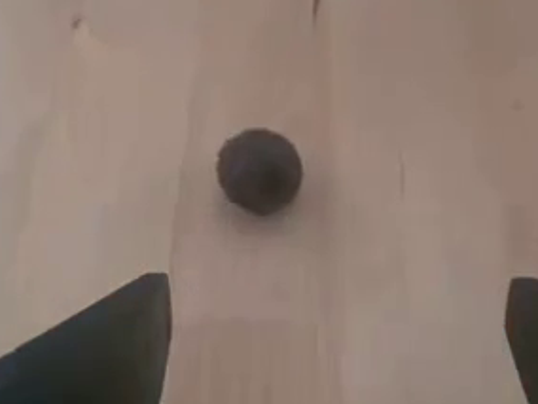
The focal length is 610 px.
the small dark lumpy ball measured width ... 0.02 metres.
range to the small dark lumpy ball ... 0.17 metres.
